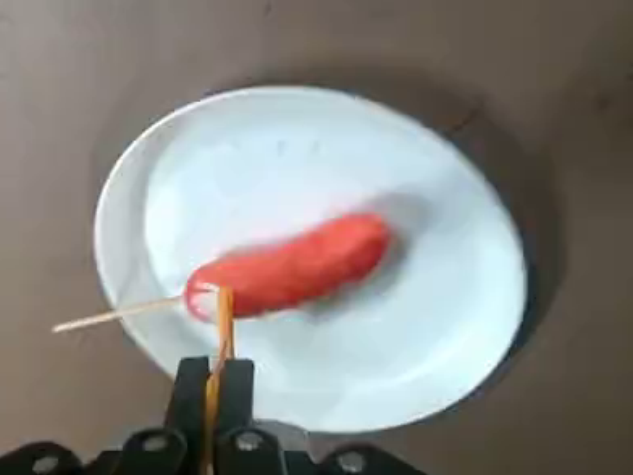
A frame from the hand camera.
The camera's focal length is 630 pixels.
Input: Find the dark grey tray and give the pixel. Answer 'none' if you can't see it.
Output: none
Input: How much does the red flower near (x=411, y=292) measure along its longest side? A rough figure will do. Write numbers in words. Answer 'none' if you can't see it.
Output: none
